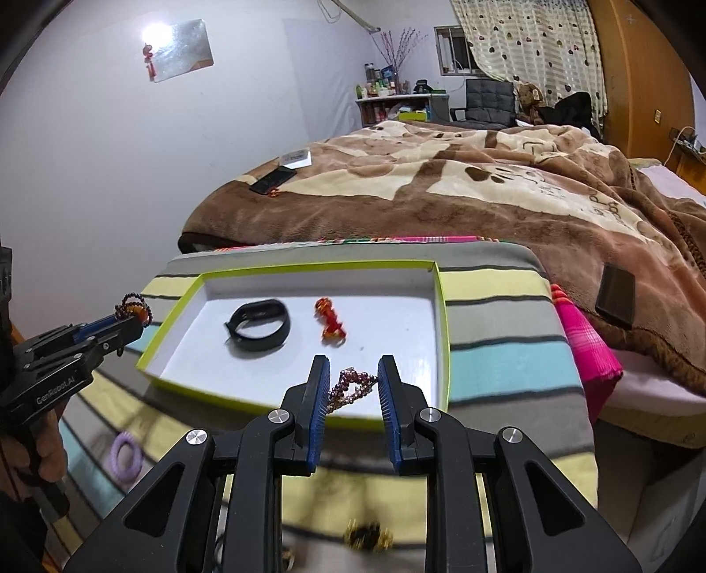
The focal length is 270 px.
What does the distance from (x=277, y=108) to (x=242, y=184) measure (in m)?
1.179

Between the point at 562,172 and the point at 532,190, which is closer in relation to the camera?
the point at 532,190

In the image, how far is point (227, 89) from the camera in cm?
116.2

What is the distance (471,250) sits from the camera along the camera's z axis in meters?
0.294

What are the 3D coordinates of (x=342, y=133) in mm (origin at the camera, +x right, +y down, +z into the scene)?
(-73, -1412, 2053)

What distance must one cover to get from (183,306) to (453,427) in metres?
0.307

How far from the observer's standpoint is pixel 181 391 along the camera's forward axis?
19.3 cm

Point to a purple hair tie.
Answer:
(126, 456)

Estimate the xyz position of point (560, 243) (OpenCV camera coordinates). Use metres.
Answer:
(0.388, -0.099, 0.387)

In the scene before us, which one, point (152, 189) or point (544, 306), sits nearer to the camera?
point (544, 306)

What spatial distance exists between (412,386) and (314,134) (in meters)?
2.189

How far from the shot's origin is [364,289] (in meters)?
0.274

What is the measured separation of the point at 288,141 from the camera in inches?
66.19

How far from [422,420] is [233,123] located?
1.810m

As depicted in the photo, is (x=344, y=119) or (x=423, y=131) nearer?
(x=423, y=131)

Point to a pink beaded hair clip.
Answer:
[353, 388]

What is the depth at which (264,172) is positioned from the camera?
0.845 meters

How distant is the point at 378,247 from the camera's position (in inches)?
12.98

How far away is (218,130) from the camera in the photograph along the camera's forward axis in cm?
125.4
